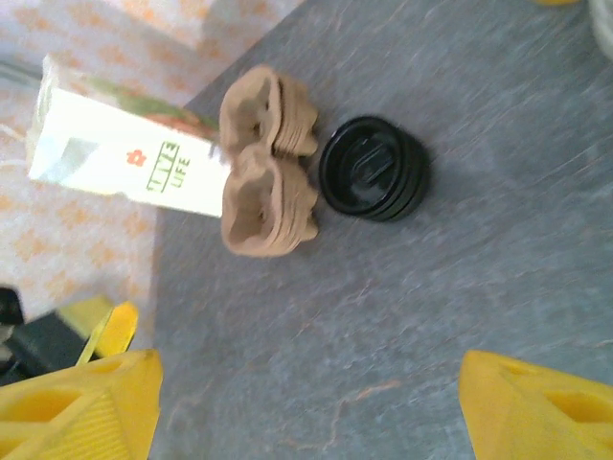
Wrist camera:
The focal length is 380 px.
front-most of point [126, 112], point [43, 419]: Point [43, 419]
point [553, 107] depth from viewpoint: 279 millimetres
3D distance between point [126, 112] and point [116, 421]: 456 millimetres
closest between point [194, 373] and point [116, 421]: Point [116, 421]
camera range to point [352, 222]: 407 millimetres
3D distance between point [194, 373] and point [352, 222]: 385 millimetres
